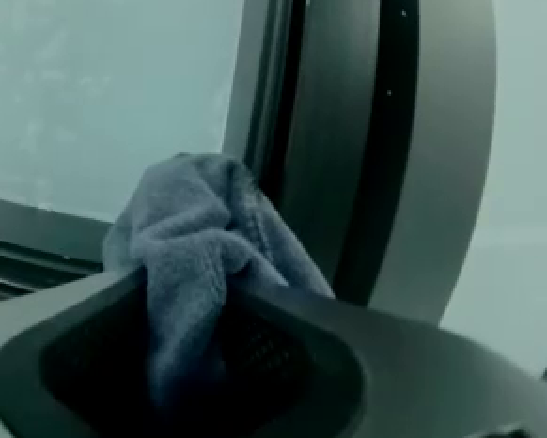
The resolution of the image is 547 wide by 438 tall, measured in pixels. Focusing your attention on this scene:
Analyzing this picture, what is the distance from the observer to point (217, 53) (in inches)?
5.90

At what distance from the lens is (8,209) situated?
128 mm

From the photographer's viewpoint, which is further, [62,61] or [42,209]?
[42,209]

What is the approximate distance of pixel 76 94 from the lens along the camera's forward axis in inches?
5.05

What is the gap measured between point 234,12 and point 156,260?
0.151 m

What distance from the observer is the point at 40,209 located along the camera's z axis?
14.3cm

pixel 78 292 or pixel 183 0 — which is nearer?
pixel 78 292

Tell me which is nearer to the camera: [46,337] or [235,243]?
[46,337]

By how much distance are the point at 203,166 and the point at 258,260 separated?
0.043 metres

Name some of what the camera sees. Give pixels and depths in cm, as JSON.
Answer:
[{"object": "cloth", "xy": [202, 237], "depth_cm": 9.8}]

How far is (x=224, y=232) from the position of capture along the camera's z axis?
0.338 feet

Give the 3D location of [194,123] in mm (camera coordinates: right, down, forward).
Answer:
(-46, -57, 160)

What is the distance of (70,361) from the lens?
6.3 centimetres

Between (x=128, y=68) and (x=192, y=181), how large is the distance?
92mm

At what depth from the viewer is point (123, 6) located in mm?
119

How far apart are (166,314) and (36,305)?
0.043 m

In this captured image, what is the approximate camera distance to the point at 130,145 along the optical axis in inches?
5.96

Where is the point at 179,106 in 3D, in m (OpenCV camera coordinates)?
(-0.054, -0.066, 0.153)
